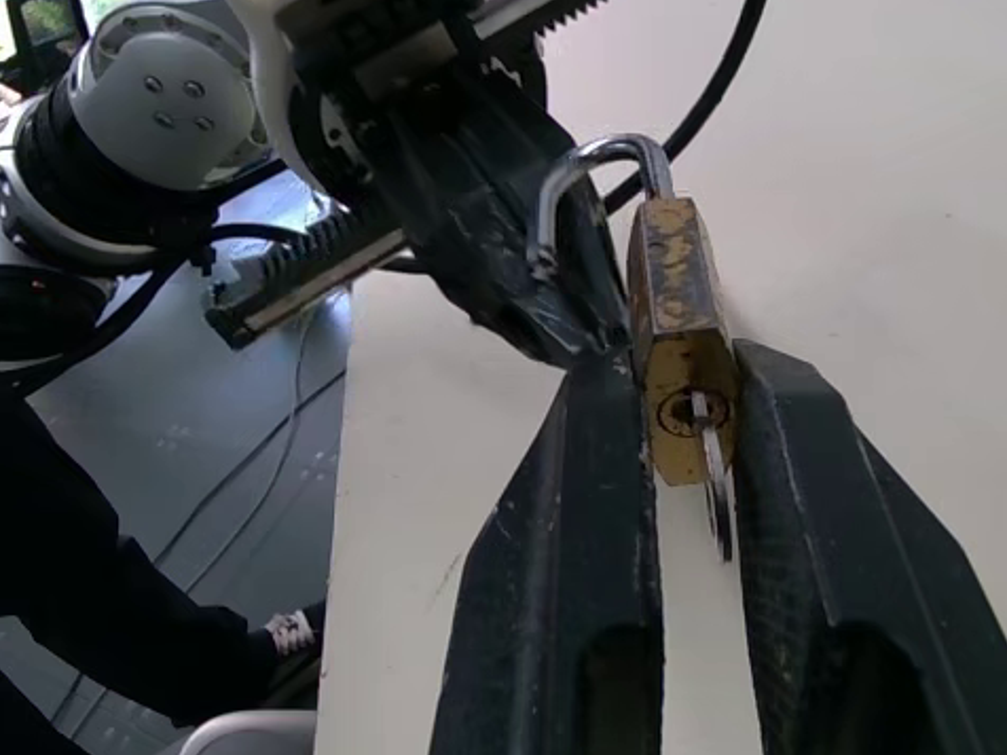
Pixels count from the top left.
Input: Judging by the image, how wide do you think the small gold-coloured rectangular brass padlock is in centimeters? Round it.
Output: 1 cm
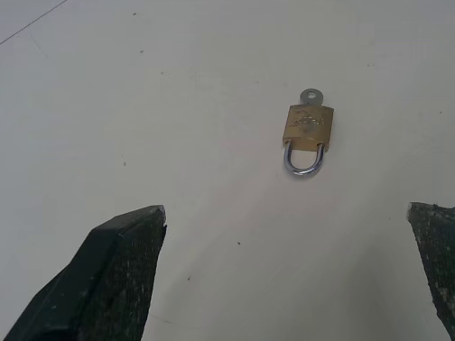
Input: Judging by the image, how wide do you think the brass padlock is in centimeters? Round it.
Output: 2 cm
